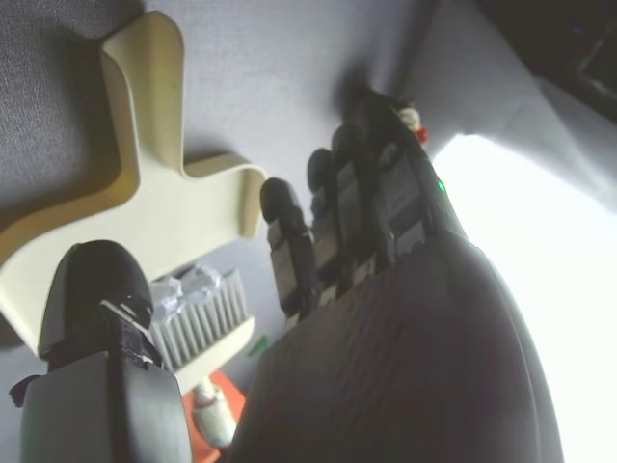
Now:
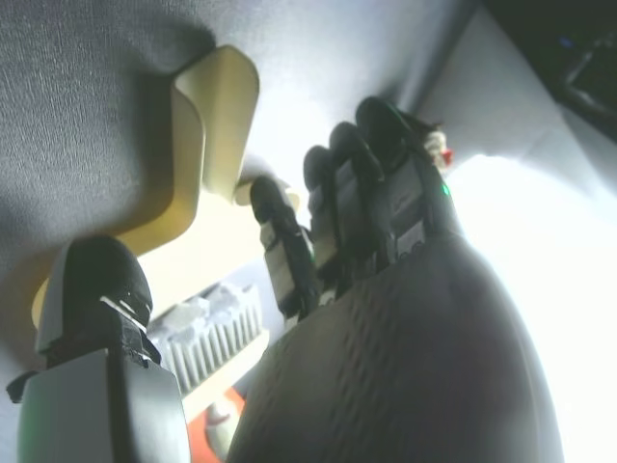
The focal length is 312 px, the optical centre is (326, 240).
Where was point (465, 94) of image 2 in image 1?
[441, 71]
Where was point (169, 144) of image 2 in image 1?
[107, 112]
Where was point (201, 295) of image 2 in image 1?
[173, 275]
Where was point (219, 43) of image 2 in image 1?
[147, 10]
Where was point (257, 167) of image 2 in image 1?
[215, 142]
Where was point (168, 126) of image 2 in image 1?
[103, 94]
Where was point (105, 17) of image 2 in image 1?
out of view
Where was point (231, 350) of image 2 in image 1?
[215, 335]
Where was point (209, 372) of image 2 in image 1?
[192, 355]
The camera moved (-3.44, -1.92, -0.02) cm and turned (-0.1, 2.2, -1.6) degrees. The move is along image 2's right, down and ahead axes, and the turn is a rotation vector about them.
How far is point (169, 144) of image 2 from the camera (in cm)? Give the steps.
Same point in image 1: (107, 112)
Lens distortion: small
Without the rotation = (107, 112) rotated by (0.1, -2.2, 1.6) degrees = (92, 101)
Parallax in x = 92 − 169 = -77 px
Pixels from centre = 92 − 326 = -234 px
Depth = (focal length × move right − pixels from centre × move ahead) / parallax = (312 × (-3.44) − (-234) × (-0.02)) / (-77) = (-1073.28 − 4.68) / (-77) = -1077.96 / (-77) = 14.0 cm
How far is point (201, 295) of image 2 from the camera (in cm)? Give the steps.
Same point in image 1: (173, 275)
Lens distortion: small
Without the rotation = (173, 275) rotated by (0.1, -2.2, 1.6) degrees = (157, 271)
Parallax in x = 157 − 201 = -44 px
Pixels from centre = 157 − 326 = -169 px
Depth = (focal length × move right − pixels from centre × move ahead) / parallax = (312 × (-3.44) − (-169) × (-0.02)) / (-44) = (-1073.28 − 3.38) / (-44) = -1076.66 / (-44) = 24.5 cm
